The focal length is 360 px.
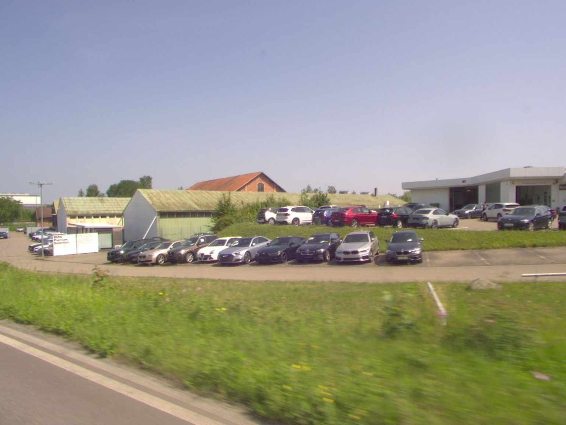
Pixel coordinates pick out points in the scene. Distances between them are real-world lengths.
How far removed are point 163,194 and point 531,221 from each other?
147 ft

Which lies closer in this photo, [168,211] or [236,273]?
[236,273]

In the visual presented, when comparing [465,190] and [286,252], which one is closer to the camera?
[286,252]

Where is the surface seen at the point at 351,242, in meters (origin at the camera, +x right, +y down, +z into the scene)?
(4.01, 1.68, 21.16)

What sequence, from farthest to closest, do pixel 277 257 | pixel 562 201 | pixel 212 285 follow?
pixel 562 201 → pixel 277 257 → pixel 212 285

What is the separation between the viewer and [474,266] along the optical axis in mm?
15716

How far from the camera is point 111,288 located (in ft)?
24.7

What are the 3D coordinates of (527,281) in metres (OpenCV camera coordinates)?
(7.17, 1.93, 10.38)

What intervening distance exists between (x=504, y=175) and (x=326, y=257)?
34.0m

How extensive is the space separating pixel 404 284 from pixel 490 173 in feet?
139

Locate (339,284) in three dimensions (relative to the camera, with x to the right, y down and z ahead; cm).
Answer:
(201, 245, 1287)

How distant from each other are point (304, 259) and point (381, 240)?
6378mm

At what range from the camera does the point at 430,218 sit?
78.9 ft

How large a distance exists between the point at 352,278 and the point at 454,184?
160 feet

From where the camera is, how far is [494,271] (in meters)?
14.2

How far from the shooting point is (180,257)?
81.2 feet

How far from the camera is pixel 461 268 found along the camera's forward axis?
50.9 feet

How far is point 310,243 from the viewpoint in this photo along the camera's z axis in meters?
21.5

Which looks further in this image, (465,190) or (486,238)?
(465,190)

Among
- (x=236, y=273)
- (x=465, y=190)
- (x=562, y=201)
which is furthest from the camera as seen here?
(x=465, y=190)

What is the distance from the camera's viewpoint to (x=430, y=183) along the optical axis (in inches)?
2349

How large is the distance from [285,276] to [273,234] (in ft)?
41.2

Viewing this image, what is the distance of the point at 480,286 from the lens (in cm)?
1024
